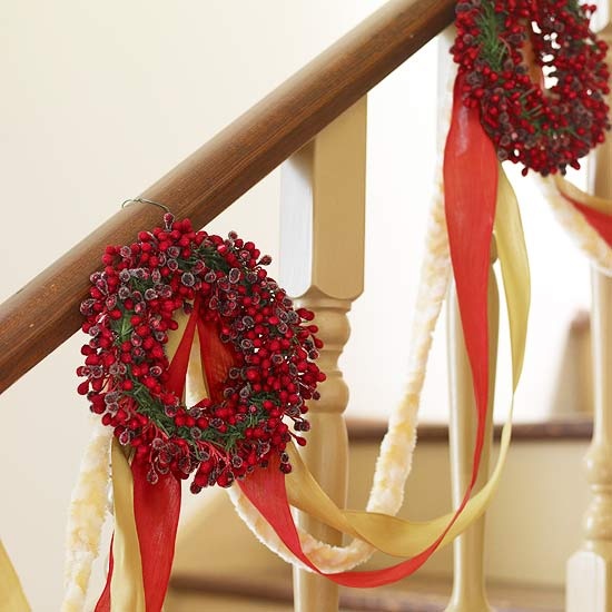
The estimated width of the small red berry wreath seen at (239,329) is 15.3 cm.
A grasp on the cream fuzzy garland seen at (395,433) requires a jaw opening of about 2.0 cm.
